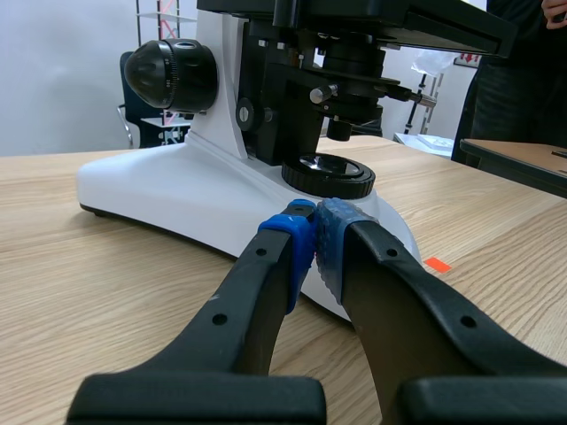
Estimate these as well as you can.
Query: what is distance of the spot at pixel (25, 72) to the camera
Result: 101.5 cm
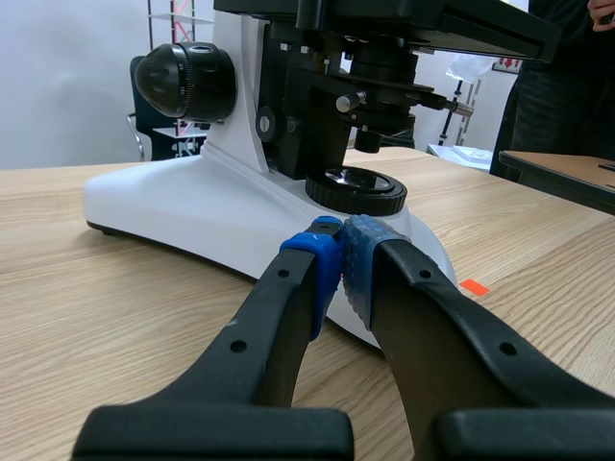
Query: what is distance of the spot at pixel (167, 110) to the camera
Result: 25.8 cm
